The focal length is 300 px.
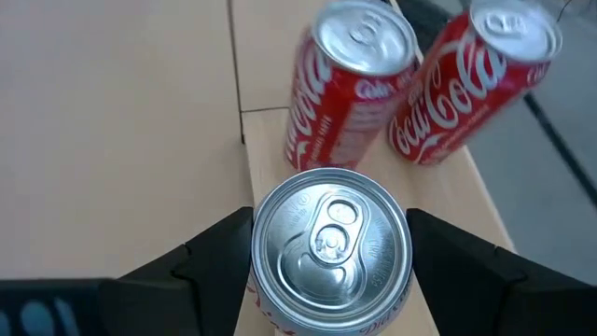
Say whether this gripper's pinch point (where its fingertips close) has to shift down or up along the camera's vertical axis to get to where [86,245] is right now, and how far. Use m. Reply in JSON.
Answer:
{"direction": "down", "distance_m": 0.045}

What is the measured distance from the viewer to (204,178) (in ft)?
0.95

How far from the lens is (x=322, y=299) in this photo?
9.9 cm

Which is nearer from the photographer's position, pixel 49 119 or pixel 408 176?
pixel 408 176

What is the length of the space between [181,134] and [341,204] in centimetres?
24.0

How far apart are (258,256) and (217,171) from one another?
0.20 meters

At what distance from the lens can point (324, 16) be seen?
0.16m

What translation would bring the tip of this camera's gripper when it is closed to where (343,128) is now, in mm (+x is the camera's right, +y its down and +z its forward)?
(14, -42, 62)

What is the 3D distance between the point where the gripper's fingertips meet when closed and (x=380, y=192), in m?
0.02

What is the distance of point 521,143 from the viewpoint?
4.960 ft

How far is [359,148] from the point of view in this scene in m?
0.20

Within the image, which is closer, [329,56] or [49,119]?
[329,56]

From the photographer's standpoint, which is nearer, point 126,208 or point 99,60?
point 126,208

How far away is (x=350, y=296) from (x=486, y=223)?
0.21 m

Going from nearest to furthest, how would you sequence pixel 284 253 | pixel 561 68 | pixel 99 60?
pixel 284 253 → pixel 99 60 → pixel 561 68

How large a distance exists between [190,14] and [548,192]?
1.68 m

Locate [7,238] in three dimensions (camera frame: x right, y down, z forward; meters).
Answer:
(-0.238, 0.056, 0.243)

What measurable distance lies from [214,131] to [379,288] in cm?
25.5

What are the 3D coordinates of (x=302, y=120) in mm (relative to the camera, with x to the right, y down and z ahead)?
(1, -30, 186)

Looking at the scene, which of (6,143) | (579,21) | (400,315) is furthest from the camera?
(579,21)

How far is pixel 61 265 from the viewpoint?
0.24m

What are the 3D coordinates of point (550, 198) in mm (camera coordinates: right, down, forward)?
(1160, 134, 1387)

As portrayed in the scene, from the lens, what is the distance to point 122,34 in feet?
1.15

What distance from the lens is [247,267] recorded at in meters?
0.10

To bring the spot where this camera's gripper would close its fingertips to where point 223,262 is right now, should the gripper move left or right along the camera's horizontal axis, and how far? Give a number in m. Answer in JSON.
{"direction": "left", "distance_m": 0.030}

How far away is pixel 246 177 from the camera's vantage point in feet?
0.97

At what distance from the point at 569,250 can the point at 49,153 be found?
174.3 centimetres
